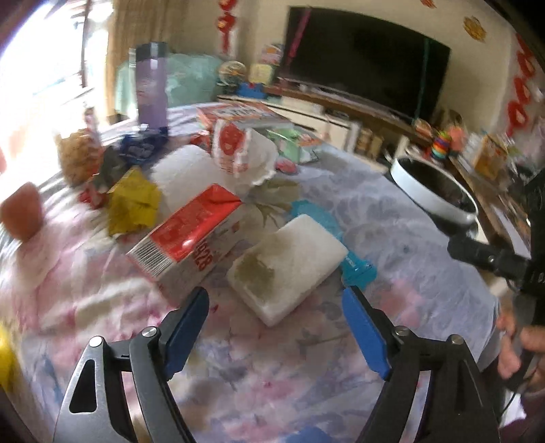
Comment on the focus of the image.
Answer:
Sharp in the middle, blurry background and edges.
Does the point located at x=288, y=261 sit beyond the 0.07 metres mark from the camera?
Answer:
yep
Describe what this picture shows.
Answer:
A cluttered table covered with a patterned cloth holds assorted packages, crumpled items and a white bowl, with two dark gripper fingers in the foreground and a black screen in the background.
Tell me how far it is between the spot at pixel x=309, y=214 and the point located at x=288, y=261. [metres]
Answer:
0.090
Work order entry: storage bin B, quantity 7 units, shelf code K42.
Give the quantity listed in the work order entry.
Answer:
The quantity listed is 7 units.
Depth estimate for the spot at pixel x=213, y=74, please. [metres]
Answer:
1.379
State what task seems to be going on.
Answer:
A gripper seems to be reaching for an item on a cluttered table.
